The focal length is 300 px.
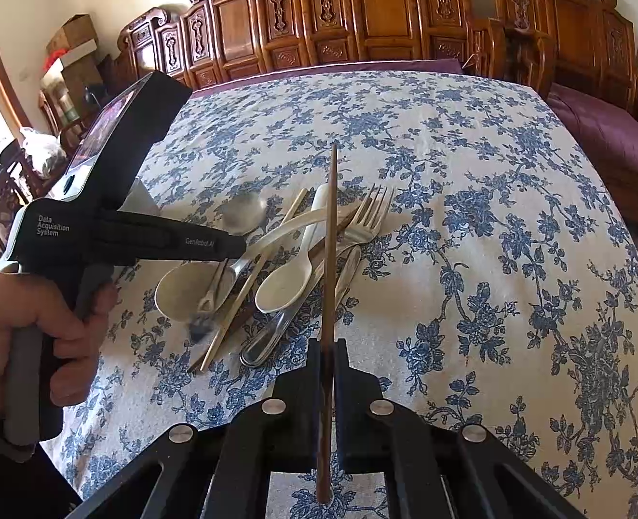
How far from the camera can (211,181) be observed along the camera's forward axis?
1.159ft

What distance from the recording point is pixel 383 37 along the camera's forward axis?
0.949 meters

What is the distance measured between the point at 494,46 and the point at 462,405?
2.345ft

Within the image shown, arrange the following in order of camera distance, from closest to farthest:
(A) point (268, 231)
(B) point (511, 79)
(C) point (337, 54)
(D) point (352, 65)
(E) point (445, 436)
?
(E) point (445, 436), (A) point (268, 231), (B) point (511, 79), (D) point (352, 65), (C) point (337, 54)

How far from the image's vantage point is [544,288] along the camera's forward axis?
174 millimetres

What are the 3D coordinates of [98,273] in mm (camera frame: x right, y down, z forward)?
(-120, 6, 129)

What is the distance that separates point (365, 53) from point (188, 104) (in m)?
0.773

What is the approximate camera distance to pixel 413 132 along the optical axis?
33.9 cm

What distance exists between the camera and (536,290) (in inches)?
6.87

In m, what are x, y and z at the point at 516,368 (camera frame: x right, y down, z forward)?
(0.123, 0.066, 0.146)

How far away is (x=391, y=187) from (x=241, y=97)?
0.499m

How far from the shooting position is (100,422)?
0.170m

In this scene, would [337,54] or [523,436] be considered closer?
[523,436]

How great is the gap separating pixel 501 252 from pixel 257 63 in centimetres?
143.0

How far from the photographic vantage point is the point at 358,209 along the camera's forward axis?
0.256m

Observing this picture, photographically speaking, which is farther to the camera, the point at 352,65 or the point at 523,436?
the point at 352,65

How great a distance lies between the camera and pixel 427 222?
235mm

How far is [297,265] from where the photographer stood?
0.222 m

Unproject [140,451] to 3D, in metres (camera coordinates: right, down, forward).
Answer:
(-0.131, 0.136, 0.153)

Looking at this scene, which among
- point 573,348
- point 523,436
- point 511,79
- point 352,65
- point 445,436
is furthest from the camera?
point 352,65

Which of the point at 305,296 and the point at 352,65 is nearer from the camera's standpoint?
the point at 305,296

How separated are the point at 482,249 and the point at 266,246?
0.174 metres

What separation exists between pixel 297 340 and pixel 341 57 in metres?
1.279
